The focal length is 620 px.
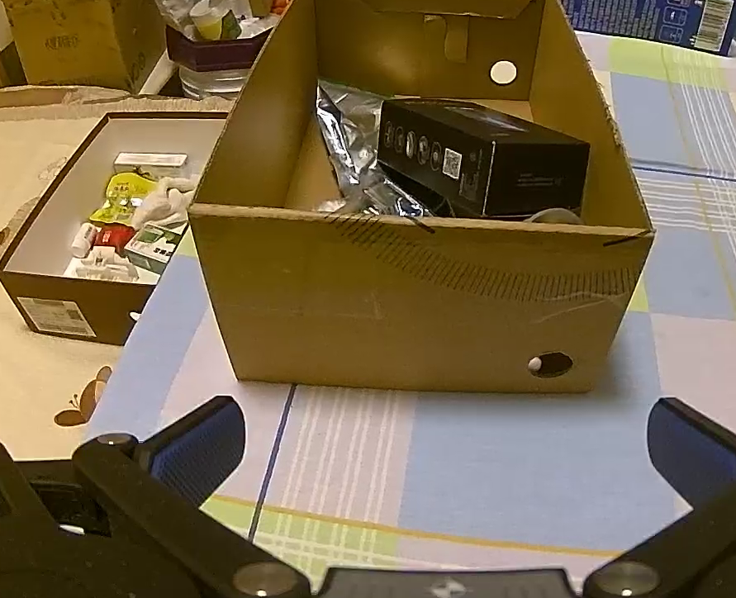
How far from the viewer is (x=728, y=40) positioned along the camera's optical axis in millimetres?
626

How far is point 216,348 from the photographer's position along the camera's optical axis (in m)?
0.377

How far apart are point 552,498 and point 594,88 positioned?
243 millimetres

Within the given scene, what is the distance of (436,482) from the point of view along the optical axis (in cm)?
31.7

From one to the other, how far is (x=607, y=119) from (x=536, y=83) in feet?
0.733

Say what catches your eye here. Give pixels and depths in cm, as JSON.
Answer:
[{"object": "cardboard box", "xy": [414, 299], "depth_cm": 29.4}]

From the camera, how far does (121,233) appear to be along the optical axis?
32.51 inches

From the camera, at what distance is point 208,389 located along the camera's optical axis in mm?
359

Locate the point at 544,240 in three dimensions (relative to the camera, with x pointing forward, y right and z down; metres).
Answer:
(0.259, 0.076, -0.025)

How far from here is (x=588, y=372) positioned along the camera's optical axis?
33.2 centimetres

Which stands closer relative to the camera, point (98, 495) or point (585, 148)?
point (98, 495)

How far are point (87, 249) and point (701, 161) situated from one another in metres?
0.777

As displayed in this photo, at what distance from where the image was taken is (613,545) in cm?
28.6

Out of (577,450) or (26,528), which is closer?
(26,528)

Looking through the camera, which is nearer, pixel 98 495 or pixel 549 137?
pixel 98 495

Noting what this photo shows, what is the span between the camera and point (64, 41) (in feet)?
3.583

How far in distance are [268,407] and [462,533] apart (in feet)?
0.425

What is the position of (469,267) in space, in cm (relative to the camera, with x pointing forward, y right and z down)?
(27.5, 4.6, -1.4)
